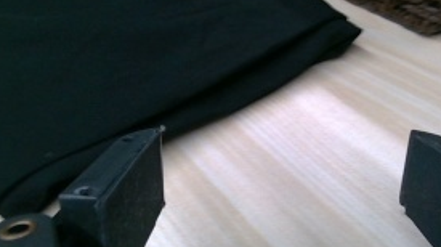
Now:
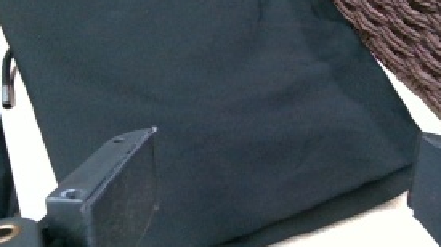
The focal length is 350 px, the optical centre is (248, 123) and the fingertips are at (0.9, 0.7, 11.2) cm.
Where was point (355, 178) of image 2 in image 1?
[261, 46]
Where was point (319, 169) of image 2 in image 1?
[223, 45]
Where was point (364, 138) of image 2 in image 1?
[267, 14]
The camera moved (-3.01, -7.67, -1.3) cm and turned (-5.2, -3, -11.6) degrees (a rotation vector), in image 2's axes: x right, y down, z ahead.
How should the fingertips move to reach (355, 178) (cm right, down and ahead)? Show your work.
Match in image 1: (261, 46)
Lens distortion: small
Corrected for the turn = (261, 46) rotated by (5.2, 3, 11.6) degrees = (299, 18)
Shift in y = 18 - 178 = -160 px
Pixels from centre = 18 - 123 = -105 px
Depth = (focal length · move down - pixels from centre · move ahead) / shift = (350 · (-7.67) - (-105) · (-1.3)) / (-160) = (-2684.5 - 136.5) / (-160) = -2821 / (-160) = 17.6 cm
Right of the camera = (x - centre x) · depth / focal length = (355 - 248) · 17.6 / 350 = 5.4 cm
Down from the camera = (y - centre y) · depth / focal length = (178 - 123) · 17.6 / 350 = 2.8 cm
Offset = (right, down, depth) - fingertips = (5.4, 2.8, 17.6) - (0.9, 0.7, 11.2) = (4.5, 2.1, 6.4) cm
Between the fingers? no
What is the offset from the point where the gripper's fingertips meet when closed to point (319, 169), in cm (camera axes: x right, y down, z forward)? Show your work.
Match in image 1: (223, 45)
Lens distortion: small
Corrected for the turn = (223, 45) rotated by (5.2, 3, 11.6) degrees = (261, 10)
Shift in y = 10 - 169 = -159 px
Pixels from centre = 10 - 123 = -113 px
Depth = (focal length · move down - pixels from centre · move ahead) / shift = (350 · (-7.67) - (-113) · (-1.3)) / (-159) = (-2684.5 - 146.9) / (-159) = -2831.4 / (-159) = 17.8 cm
Right of the camera = (x - centre x) · depth / focal length = (319 - 248) · 17.8 / 350 = 3.6 cm
Down from the camera = (y - centre y) · depth / focal length = (169 - 123) · 17.8 / 350 = 2.3 cm
Offset = (right, down, depth) - fingertips = (3.6, 2.3, 17.8) - (0.9, 0.7, 11.2) = (2.7, 1.6, 6.6) cm
Between the fingers? no
